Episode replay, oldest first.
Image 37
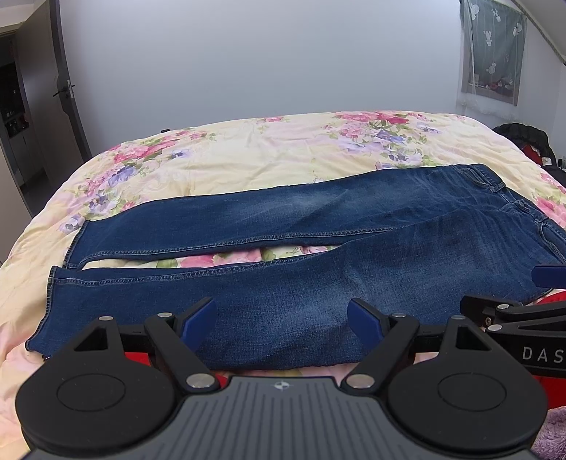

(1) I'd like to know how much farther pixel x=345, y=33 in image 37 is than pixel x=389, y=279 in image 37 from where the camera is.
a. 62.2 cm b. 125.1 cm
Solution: b.
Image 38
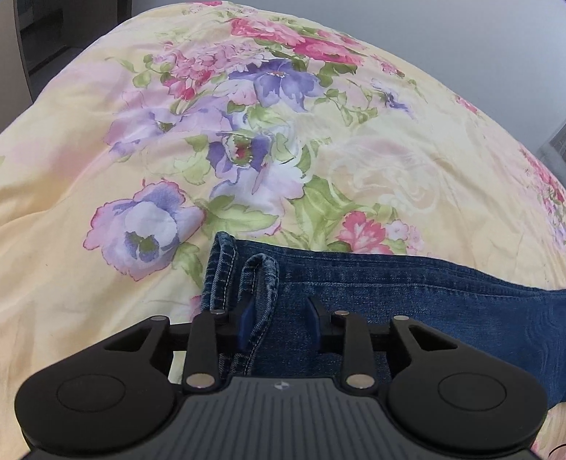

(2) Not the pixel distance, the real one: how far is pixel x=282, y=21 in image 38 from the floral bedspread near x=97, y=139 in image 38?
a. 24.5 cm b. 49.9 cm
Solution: b.
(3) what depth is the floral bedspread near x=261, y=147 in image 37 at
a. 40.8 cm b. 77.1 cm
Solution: b.
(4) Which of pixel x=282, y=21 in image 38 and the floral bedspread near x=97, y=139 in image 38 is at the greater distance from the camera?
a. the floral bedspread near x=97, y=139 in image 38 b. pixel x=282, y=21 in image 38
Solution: b.
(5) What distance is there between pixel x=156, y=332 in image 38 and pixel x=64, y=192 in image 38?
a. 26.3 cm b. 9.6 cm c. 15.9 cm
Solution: c.
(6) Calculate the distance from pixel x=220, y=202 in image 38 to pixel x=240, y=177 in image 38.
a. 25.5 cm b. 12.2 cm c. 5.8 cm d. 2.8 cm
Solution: d.
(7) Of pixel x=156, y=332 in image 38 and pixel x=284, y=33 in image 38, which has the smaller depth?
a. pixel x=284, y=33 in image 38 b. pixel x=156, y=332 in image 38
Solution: b.
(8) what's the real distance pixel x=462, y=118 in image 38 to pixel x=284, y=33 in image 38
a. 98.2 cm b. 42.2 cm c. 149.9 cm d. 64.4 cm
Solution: b.
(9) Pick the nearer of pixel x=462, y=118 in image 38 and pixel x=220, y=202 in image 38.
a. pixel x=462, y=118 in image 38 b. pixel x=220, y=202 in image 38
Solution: b.
